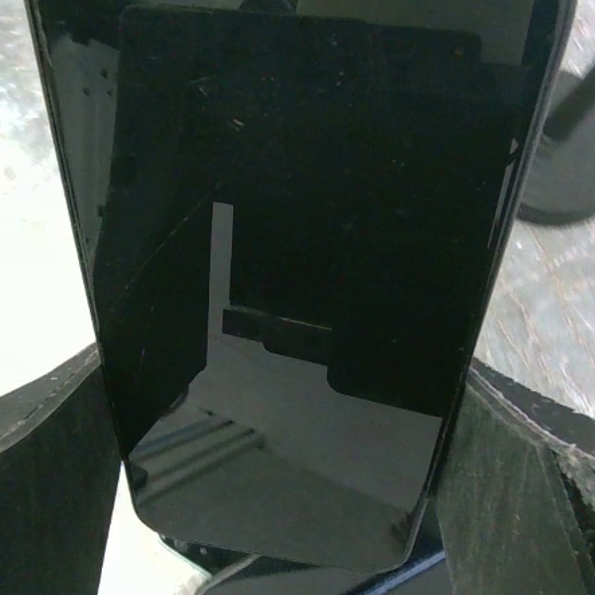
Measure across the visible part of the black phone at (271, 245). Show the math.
True span ≈ 6.8 cm
Endpoints: (77, 229), (498, 264)
Span in the image = √((498 - 77)² + (264 - 229)²) = 422 px
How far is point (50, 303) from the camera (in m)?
0.32
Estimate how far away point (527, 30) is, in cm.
7.1
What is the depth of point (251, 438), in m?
0.12
